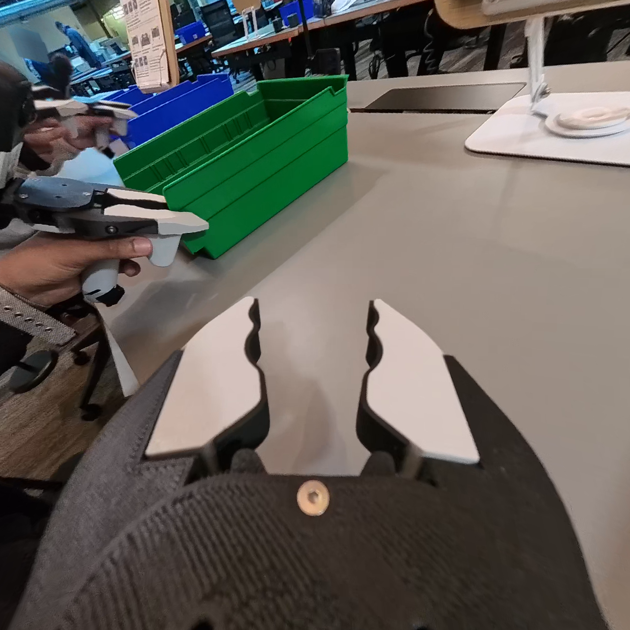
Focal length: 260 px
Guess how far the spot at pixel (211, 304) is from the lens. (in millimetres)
296 millimetres.

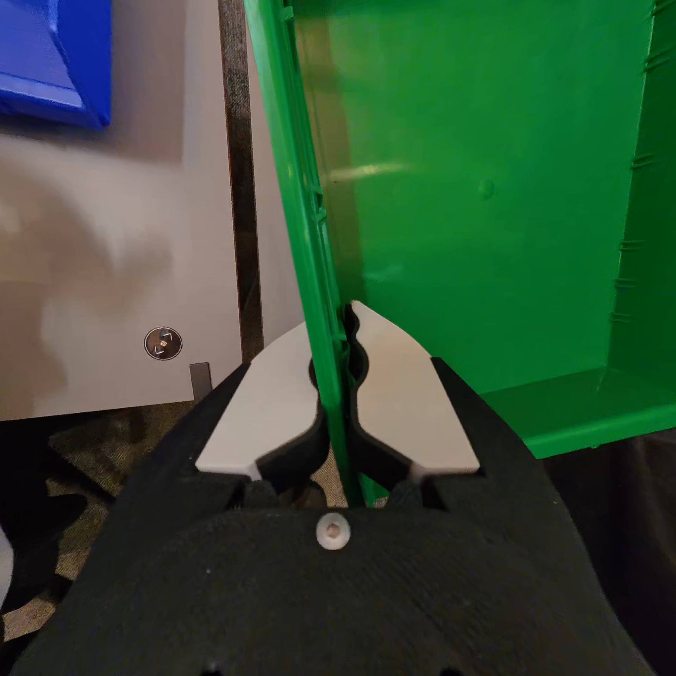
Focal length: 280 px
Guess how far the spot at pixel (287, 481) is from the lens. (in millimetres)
72 millimetres.

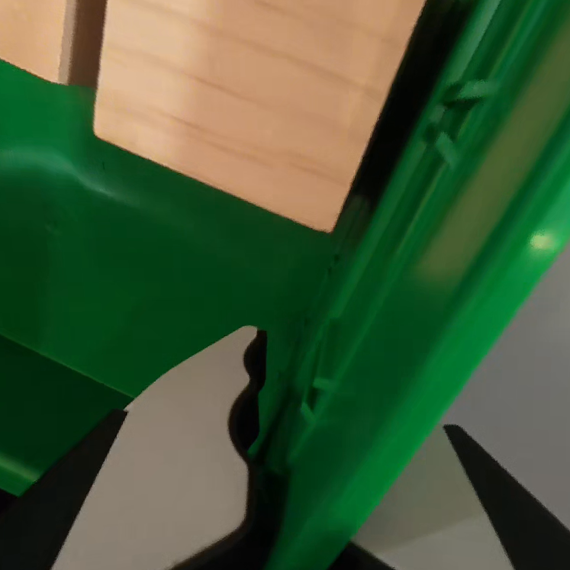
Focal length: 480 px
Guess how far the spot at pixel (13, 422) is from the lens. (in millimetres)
162 millimetres.

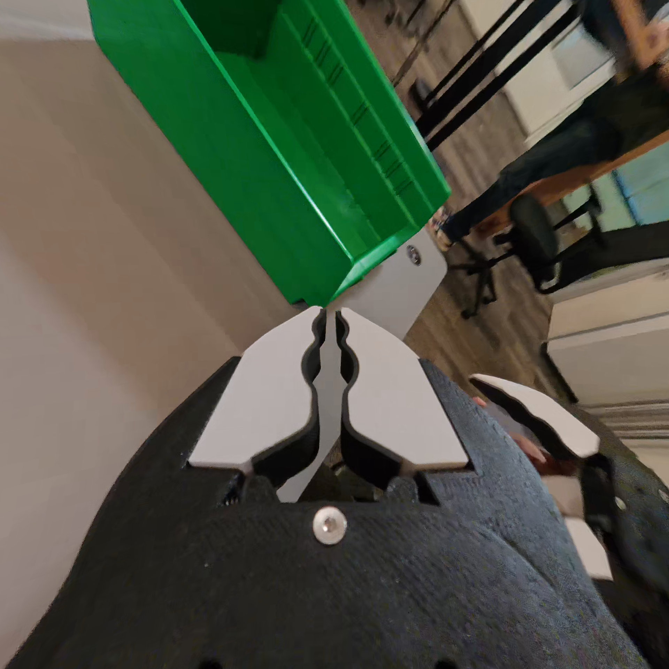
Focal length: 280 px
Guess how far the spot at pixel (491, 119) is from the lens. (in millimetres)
3912 millimetres.

